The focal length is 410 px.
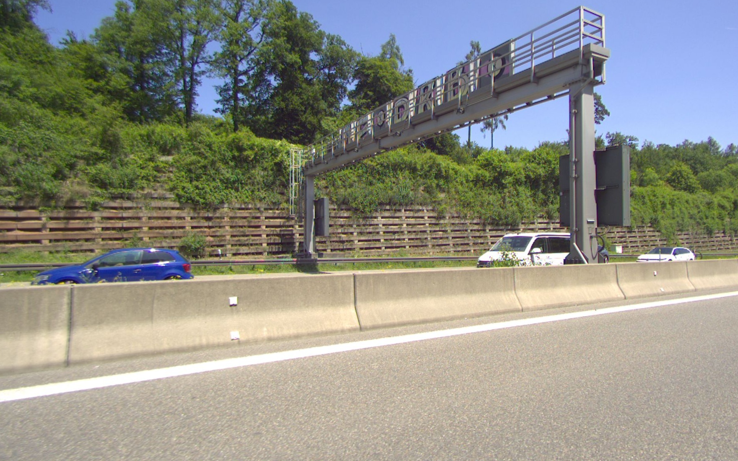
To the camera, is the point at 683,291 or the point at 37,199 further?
the point at 37,199

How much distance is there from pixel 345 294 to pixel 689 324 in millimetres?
5722

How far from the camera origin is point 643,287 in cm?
1017

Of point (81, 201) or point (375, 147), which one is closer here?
point (375, 147)

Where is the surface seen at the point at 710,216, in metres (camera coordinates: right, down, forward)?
(52.33, -2.13, 62.37)

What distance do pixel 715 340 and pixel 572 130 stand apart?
6243 mm

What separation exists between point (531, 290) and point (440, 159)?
30314mm

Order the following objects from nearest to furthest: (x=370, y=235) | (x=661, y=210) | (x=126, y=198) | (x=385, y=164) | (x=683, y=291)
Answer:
(x=683, y=291), (x=126, y=198), (x=370, y=235), (x=385, y=164), (x=661, y=210)

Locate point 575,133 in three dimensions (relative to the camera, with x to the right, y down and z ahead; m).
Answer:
(5.30, -2.38, 10.47)

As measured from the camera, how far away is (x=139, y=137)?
2692cm

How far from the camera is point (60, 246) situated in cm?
2305

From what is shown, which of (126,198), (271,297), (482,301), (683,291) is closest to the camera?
(271,297)

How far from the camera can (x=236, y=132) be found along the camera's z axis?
28.6 meters

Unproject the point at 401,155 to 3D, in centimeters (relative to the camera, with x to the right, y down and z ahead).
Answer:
(285, -633, 3605)

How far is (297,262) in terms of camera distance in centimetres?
2580

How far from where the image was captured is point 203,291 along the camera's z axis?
523cm

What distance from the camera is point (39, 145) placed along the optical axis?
2357 centimetres

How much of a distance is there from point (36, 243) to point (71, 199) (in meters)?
2.82

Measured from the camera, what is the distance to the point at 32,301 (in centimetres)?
439

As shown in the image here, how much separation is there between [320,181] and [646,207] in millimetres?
47534

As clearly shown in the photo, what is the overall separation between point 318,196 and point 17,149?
16.7 meters

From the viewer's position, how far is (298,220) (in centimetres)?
3024

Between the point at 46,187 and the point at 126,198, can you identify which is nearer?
the point at 46,187
